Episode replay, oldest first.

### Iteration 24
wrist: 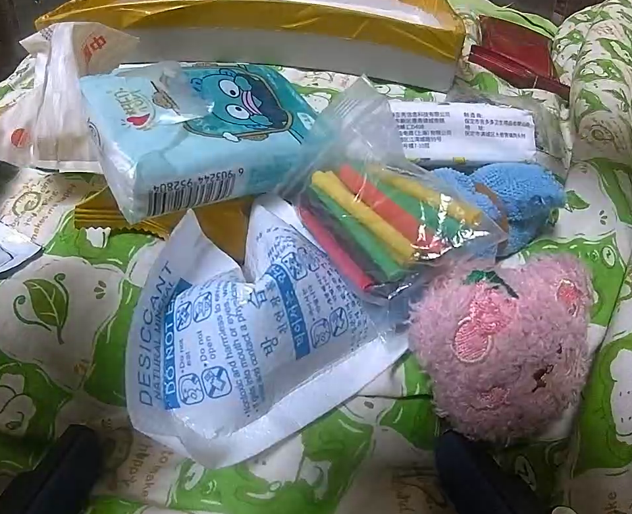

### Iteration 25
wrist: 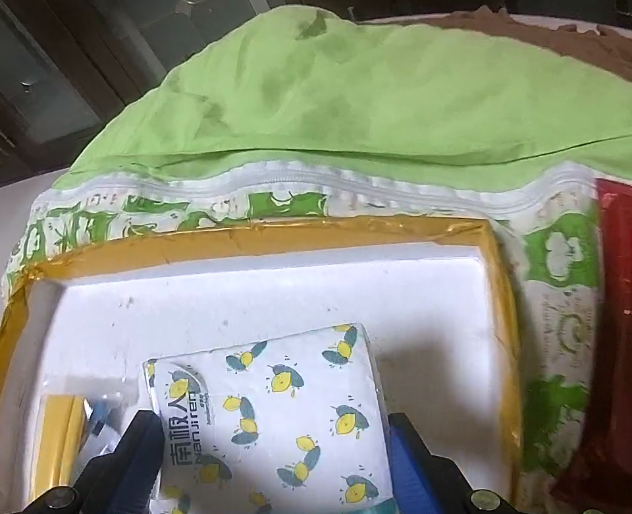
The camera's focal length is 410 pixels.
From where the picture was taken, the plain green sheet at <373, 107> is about 0.23 metres away.
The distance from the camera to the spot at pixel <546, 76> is 0.21 metres.
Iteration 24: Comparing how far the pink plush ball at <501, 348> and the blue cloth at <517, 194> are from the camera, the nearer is the pink plush ball.
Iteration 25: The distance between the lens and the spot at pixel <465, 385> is 0.16 metres.
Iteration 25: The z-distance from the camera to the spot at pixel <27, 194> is 1.52 metres.
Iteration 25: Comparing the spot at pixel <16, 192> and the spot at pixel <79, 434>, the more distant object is the spot at pixel <16, 192>.
